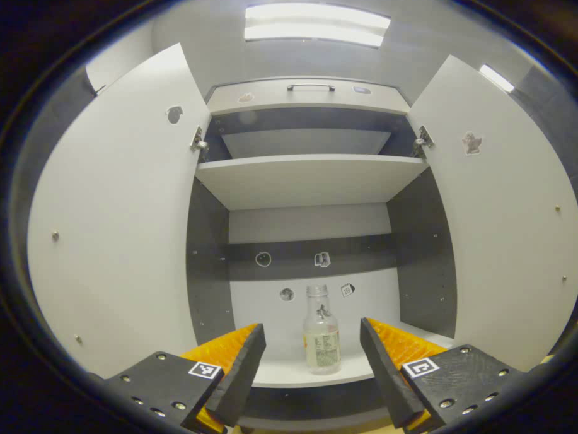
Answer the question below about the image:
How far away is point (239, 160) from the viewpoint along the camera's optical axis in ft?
1.198

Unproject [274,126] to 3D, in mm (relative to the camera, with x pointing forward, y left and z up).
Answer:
(472, 42, 264)

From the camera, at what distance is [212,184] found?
428 millimetres

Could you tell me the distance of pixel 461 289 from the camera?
0.245 metres

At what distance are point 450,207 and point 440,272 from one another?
15.8 centimetres

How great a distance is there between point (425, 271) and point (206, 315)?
49.9 centimetres

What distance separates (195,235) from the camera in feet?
1.151

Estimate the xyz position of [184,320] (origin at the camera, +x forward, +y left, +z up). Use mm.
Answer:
(239, 164, -174)

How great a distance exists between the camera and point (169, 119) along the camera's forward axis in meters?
0.234

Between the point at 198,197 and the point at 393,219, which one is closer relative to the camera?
the point at 198,197

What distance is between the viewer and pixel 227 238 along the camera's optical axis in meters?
0.557

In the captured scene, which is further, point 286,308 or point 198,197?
point 286,308

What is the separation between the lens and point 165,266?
231 millimetres

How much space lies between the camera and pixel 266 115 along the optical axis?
43.0 cm

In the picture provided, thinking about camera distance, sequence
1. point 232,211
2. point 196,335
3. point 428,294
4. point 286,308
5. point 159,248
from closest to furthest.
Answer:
point 159,248, point 196,335, point 428,294, point 286,308, point 232,211

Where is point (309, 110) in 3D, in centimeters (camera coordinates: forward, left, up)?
(41.5, -4.2, 28.5)

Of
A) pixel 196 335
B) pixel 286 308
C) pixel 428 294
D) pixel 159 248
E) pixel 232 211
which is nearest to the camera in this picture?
pixel 159 248

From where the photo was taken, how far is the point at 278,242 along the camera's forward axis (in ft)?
1.859

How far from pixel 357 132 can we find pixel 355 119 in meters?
0.061

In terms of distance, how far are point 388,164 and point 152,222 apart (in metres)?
0.431

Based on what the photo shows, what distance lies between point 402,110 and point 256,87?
0.390 meters

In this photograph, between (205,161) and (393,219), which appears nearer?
(205,161)

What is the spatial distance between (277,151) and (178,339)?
0.586m
